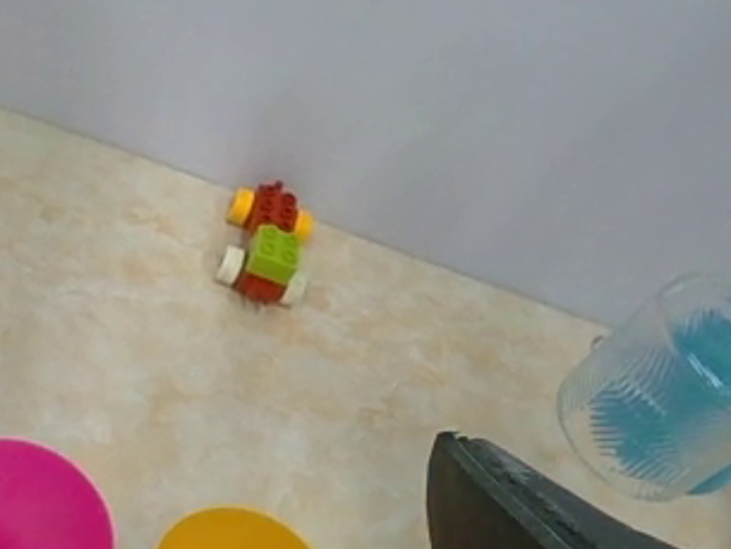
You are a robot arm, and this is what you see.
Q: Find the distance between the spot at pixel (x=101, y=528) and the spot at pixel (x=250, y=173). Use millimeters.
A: About 448 millimeters
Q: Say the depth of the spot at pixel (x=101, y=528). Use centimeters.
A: About 39.5 centimeters
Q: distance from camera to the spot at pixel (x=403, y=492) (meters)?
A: About 0.699 meters
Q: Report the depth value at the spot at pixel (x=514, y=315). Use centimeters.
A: About 87.5 centimeters
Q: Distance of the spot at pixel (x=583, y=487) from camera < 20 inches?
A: No
